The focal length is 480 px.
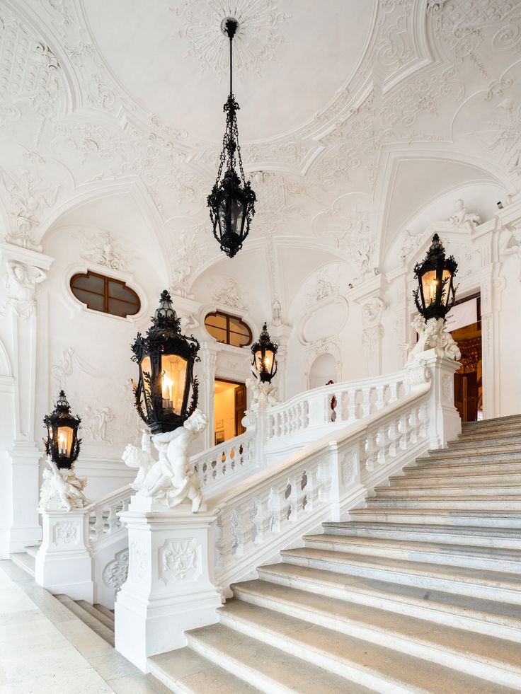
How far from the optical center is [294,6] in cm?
764

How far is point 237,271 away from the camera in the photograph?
47.0 feet

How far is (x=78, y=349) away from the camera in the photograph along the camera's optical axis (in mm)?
10969

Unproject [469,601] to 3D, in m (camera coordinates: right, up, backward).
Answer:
(1.26, -1.53, -2.86)

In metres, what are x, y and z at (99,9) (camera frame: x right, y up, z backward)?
(-2.55, 5.35, -7.54)

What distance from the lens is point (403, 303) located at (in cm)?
1141

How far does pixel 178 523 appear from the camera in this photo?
353cm

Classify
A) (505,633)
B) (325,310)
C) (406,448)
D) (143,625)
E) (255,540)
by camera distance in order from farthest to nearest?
1. (325,310)
2. (406,448)
3. (255,540)
4. (143,625)
5. (505,633)

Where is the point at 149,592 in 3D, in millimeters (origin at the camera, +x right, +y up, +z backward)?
(-780, -1719, -3334)

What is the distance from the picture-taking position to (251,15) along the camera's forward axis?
306 inches

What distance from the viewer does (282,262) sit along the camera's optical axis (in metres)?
14.2

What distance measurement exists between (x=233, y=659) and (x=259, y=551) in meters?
1.42

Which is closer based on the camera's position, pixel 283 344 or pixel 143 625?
pixel 143 625

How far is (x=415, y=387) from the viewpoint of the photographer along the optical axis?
633cm

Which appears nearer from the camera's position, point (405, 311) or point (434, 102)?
point (434, 102)

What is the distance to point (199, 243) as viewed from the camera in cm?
1298

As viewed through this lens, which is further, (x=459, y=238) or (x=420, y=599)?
(x=459, y=238)

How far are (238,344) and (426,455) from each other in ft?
29.3

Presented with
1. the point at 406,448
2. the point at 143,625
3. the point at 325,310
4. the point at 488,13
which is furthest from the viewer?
the point at 325,310

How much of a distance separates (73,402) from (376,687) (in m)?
9.53

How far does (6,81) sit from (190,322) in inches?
258

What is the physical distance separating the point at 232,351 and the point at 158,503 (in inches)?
408

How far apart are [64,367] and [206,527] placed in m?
8.06
